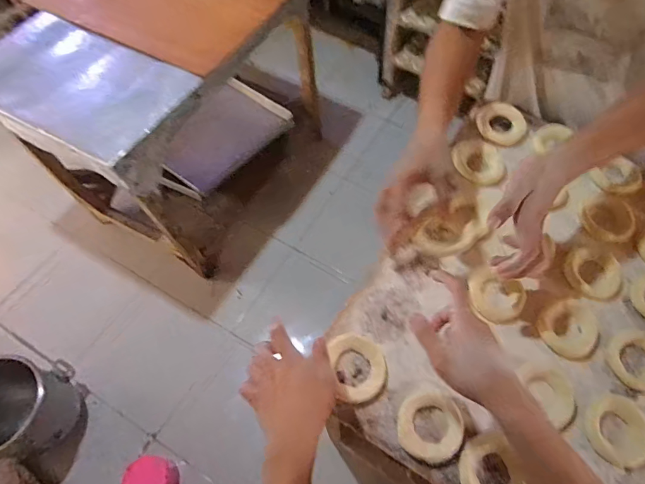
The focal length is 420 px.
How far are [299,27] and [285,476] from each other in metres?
1.384

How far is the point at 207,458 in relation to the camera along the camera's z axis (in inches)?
56.66

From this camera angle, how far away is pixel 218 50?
1269 millimetres

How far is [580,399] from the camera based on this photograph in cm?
51.1

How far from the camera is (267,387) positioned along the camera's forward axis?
1.523 feet

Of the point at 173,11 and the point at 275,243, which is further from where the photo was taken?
the point at 275,243

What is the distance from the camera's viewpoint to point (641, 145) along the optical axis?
0.696m

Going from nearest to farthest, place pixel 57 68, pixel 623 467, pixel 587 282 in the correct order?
pixel 623 467
pixel 587 282
pixel 57 68

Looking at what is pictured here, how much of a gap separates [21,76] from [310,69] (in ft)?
2.946

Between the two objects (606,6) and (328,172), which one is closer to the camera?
(606,6)

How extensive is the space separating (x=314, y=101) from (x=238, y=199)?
53.5cm

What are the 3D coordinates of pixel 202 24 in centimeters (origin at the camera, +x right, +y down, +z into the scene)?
(-35.2, -64.6, 128.0)

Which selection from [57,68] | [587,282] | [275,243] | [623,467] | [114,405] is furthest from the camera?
[275,243]

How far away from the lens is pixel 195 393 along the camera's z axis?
4.927ft

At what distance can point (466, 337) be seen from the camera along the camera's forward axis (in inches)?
16.54

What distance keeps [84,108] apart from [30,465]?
107.6 cm

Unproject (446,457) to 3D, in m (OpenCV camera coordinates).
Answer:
(0.148, 0.255, 0.487)

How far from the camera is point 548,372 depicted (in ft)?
1.725

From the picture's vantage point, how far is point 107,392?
1503 millimetres

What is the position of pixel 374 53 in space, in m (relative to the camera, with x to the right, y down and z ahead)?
(0.275, -0.985, 2.180)

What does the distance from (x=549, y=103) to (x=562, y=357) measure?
481mm

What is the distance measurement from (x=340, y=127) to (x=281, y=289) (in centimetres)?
77.0

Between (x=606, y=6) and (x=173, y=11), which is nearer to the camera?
(x=606, y=6)
